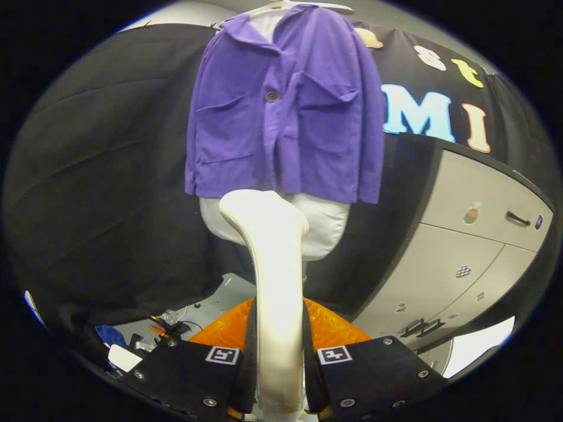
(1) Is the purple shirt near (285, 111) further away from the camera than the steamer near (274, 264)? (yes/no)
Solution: yes
